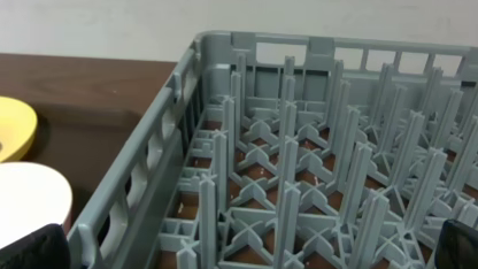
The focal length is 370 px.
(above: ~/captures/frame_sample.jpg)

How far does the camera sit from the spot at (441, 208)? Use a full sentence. Looking through the camera, the spot at (441, 208) is about 0.324 m away.
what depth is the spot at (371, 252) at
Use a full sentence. The camera is separated from the spot at (371, 252) by 0.249 m.
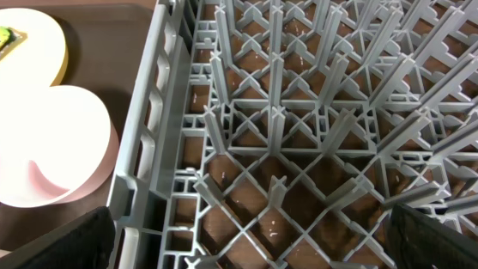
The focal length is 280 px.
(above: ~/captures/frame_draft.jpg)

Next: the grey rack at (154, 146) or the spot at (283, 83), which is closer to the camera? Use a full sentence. Between the grey rack at (154, 146) and the spot at (283, 83), the one more in the foreground is the grey rack at (154, 146).
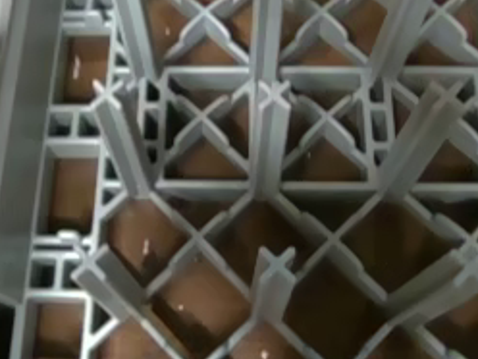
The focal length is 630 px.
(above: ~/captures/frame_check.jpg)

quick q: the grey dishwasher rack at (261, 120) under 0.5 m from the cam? yes
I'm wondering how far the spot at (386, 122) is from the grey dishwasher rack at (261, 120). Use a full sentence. The distance of the grey dishwasher rack at (261, 120) from the spot at (386, 122) is about 0.095 m.
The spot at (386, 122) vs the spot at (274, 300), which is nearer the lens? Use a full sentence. Of the spot at (386, 122) and the spot at (274, 300), the lower depth value goes to the spot at (274, 300).
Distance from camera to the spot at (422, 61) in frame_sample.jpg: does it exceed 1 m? no
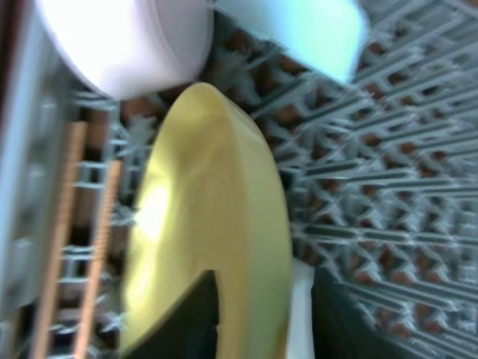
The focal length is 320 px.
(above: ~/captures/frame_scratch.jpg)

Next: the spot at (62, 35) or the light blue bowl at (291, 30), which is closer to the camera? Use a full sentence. Comparing the spot at (62, 35) with the light blue bowl at (291, 30), the nearer to the camera is the spot at (62, 35).
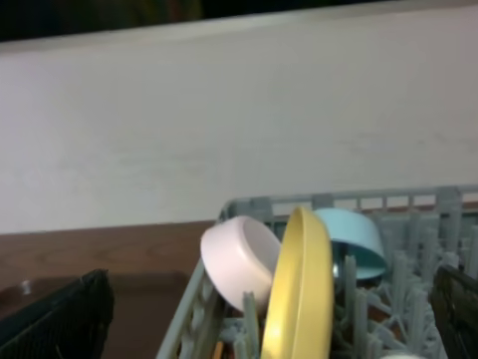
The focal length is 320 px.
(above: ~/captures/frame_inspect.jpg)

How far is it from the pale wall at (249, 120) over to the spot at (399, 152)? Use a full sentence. A straight line from the pale wall at (249, 120) to the spot at (399, 152) would be 0.291 m long.
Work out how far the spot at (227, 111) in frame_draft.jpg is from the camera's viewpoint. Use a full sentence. The spot at (227, 111) in frame_draft.jpg sits 0.307 m from the camera.
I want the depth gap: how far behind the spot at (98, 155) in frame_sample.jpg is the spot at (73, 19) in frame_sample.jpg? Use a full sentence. The extra depth of the spot at (73, 19) in frame_sample.jpg over the spot at (98, 155) in frame_sample.jpg is 0.186 m.
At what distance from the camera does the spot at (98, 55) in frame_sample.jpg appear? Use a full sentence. The picture puts the spot at (98, 55) in frame_sample.jpg at a depth of 0.614 m.
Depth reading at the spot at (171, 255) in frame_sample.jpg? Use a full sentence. The camera sees the spot at (171, 255) in frame_sample.jpg at a depth of 0.295 m.
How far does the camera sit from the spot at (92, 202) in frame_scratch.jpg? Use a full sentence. Along the camera's viewing axis, the spot at (92, 202) in frame_scratch.jpg is 0.252 m out.
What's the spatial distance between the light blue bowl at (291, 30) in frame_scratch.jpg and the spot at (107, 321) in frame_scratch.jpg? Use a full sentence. distance from the light blue bowl at (291, 30) in frame_scratch.jpg to the spot at (107, 321) in frame_scratch.jpg is roughly 0.250 m
